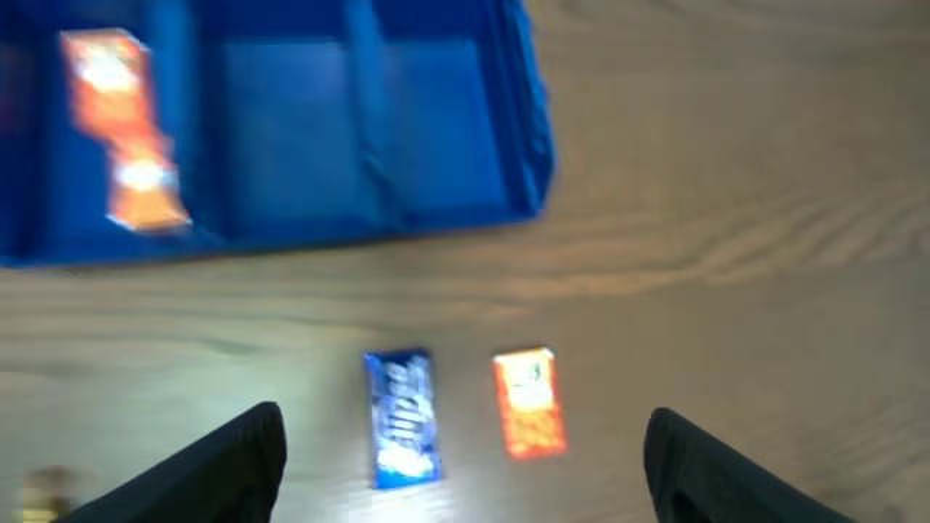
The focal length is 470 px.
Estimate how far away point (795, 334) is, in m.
0.334
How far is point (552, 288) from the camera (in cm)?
30.7
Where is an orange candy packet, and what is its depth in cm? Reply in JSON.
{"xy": [526, 403], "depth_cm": 28.4}
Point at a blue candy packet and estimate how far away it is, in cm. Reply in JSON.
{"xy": [403, 416], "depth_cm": 26.1}
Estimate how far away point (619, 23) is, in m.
0.367
